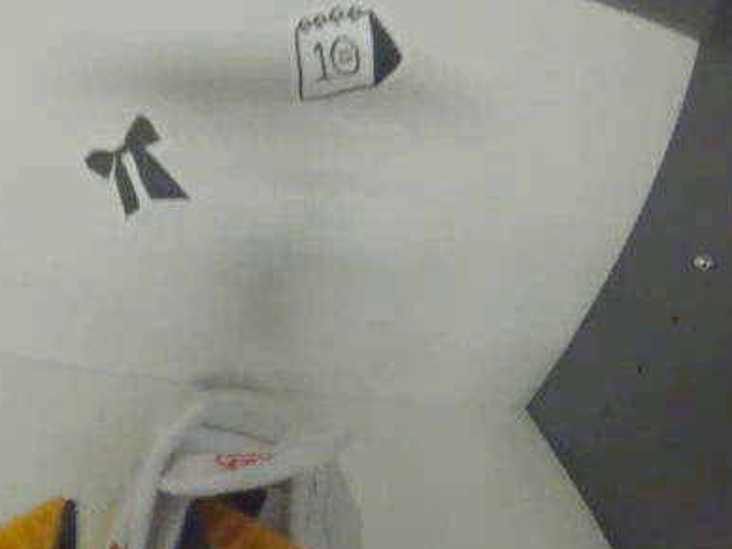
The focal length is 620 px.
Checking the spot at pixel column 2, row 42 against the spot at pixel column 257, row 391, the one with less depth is the spot at pixel column 2, row 42.
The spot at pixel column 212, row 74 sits 0.208 metres from the camera.
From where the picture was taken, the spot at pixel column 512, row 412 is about 0.350 metres away.
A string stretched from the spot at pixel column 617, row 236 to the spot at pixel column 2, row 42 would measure 0.292 metres.
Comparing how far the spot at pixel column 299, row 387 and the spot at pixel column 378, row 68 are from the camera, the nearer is the spot at pixel column 378, row 68.
